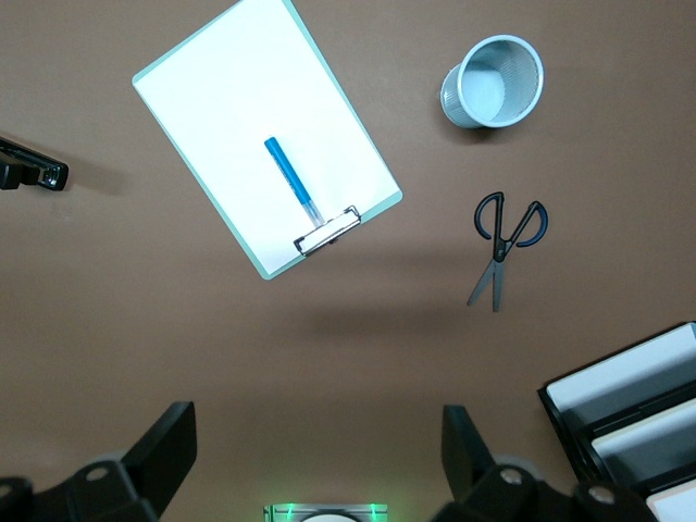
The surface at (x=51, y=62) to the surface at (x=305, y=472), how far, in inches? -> 26.2 in
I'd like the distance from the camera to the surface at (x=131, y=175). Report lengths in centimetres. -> 55.5 cm
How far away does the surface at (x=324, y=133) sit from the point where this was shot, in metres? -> 0.540 m
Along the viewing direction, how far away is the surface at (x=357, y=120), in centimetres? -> 53.6 cm
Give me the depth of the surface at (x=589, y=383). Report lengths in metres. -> 0.588 m
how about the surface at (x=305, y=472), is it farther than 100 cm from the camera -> no
